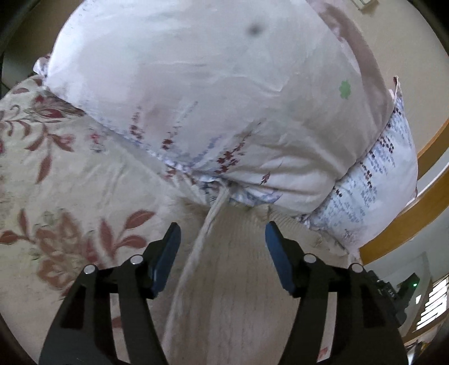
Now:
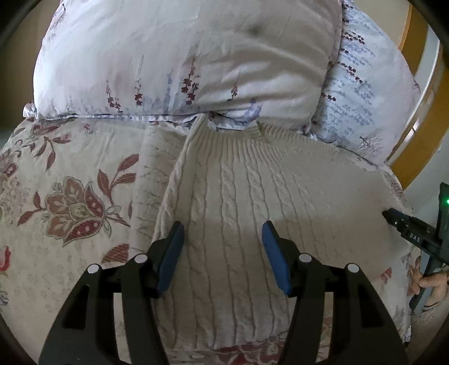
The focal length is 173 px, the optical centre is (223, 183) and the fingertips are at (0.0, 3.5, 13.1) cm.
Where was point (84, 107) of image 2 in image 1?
[99, 115]
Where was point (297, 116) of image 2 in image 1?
[304, 210]
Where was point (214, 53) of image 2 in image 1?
[271, 138]
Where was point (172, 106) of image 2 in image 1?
[199, 166]
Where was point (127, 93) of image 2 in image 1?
[156, 131]
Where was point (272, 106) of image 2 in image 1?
[290, 199]
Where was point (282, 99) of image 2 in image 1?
[300, 194]
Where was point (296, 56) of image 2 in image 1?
[334, 159]
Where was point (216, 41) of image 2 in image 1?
[280, 128]
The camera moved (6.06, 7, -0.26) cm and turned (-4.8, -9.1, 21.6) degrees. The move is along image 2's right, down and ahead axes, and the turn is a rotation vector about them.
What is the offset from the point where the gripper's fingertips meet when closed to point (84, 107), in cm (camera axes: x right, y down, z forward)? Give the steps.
Match in image 1: (99, 115)
Lens distortion: too large to triangulate
Depth ≈ 16.3 cm
Right of the camera ≈ -19.3 cm
Down from the camera ≈ -10.6 cm
Offset = (right, down, depth) - fingertips = (-19.3, -10.6, 16.3) - (0.0, 3.5, 13.1) = (-19.3, -14.1, 3.2) cm
Would closing now pinch that exact spot? no
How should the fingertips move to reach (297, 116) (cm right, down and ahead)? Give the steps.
Match in image 1: (304, 210)
Lens distortion: significant, but it mostly cancels in the depth
Without the rotation = (304, 210) rotated by (4.8, 9.1, -21.6) degrees = (342, 157)
Shift in x = 342 - 297 = 45 px
Pixels from centre = 342 - 223 = 119 px
Depth = (focal length * move right - pixels from centre * move ahead) / shift = (173 * 6.06 - 119 * (-0.26)) / 45 = (1048.38 - (-30.94)) / 45 = 1079.32 / 45 = 24.0 cm
Right of the camera ≈ 11.6 cm
Down from the camera ≈ -10.4 cm
Offset = (right, down, depth) - fingertips = (11.6, -10.4, 24.0) - (0.0, 3.5, 13.1) = (11.6, -13.9, 10.9) cm
Would closing now pinch that exact spot? no
